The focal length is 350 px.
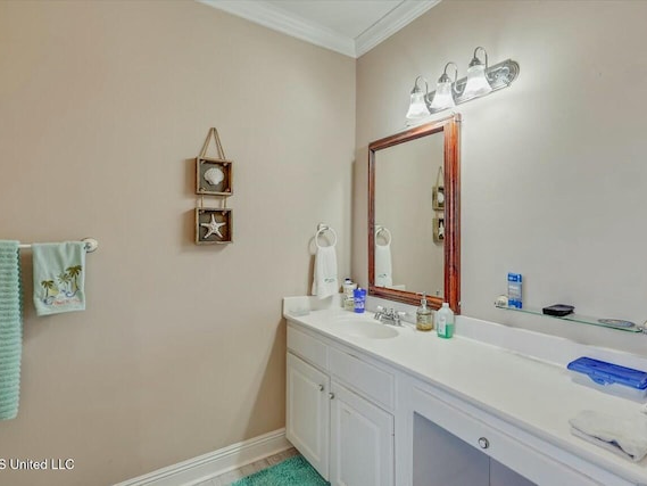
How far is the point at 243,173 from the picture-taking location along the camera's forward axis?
79.3 inches

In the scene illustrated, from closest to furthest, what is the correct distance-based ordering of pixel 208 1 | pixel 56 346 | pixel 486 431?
pixel 486 431 → pixel 56 346 → pixel 208 1

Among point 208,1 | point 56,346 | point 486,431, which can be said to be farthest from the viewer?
point 208,1

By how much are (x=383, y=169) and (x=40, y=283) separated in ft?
5.84

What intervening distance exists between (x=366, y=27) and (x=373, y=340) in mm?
1885

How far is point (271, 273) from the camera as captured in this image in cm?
212

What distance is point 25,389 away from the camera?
1545 millimetres

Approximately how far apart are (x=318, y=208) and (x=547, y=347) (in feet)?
4.74

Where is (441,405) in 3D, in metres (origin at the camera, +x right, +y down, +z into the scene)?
(0.40, 0.54, 1.17)

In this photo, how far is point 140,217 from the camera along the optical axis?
5.77 feet

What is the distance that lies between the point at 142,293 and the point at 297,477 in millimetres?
1256

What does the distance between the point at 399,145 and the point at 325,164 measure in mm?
503

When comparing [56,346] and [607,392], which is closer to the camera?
[607,392]

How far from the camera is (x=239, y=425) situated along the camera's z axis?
2029 millimetres

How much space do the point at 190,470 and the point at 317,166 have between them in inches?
72.6

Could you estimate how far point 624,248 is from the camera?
1152 millimetres

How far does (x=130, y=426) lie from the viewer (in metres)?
1.76

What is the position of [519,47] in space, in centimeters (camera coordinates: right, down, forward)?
(83, -83, 146)

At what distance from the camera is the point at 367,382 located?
1.49 meters

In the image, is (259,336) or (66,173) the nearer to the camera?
(66,173)

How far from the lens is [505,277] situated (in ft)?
4.95

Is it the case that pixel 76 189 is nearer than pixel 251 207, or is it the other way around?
pixel 76 189

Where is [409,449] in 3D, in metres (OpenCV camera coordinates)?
(0.32, 0.75, 1.29)
